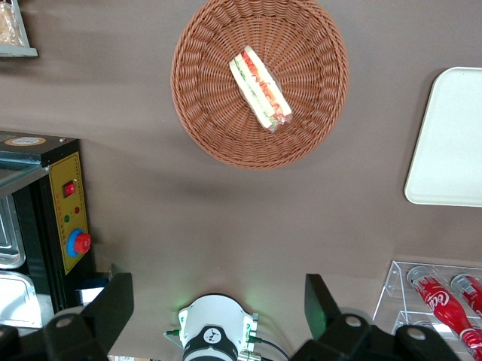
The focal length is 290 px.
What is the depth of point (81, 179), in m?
0.617
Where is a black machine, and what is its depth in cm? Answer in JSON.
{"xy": [64, 218], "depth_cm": 54.9}
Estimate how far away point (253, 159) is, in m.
0.540
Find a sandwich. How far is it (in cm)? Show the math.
Location: (260, 89)
Edge pixels: (244, 98), (274, 80)
Size in pixels = sqrt((274 - 244)^2 + (98 - 80)^2) = 35 px
Physical size ≈ 5.2 cm
Distance from the camera = focal length * physical size / size in pixels = 290 * 5.2 / 35 = 43.1 cm
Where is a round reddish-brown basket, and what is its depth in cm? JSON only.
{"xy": [203, 120], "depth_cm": 53.6}
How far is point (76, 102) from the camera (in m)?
0.556
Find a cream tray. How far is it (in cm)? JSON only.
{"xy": [452, 143], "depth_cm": 56.3}
